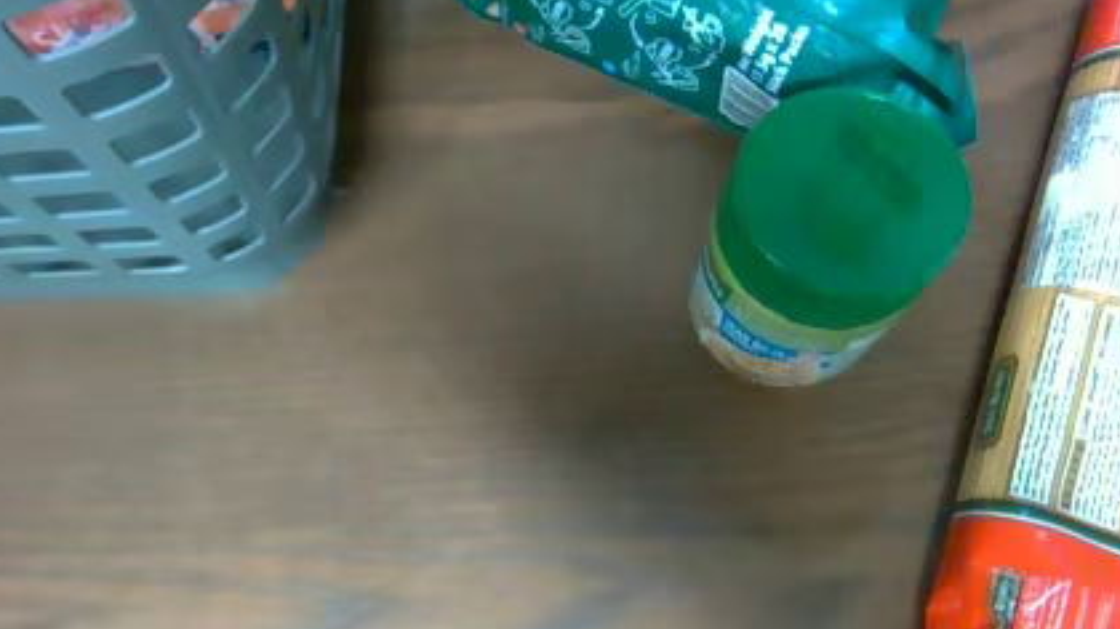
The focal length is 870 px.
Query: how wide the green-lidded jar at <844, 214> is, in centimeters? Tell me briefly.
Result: To fit around the green-lidded jar at <844, 214>, the fingers should spread 6.0 centimeters.
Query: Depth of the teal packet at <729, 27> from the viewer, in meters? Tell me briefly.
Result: Relative to the camera, the teal packet at <729, 27> sits at a depth of 0.281 meters.
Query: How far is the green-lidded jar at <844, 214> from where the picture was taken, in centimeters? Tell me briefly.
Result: The depth of the green-lidded jar at <844, 214> is 23.7 centimeters.
